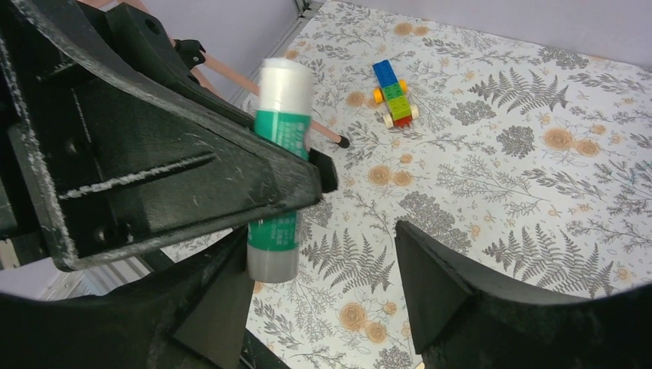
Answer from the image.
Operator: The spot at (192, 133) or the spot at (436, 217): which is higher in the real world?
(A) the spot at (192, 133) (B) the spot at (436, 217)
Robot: A
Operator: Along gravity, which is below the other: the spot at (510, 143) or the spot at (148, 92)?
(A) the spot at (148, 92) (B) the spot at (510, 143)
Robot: B
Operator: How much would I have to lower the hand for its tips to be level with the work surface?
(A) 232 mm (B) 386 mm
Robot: B
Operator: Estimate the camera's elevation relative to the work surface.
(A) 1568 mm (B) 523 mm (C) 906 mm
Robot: B
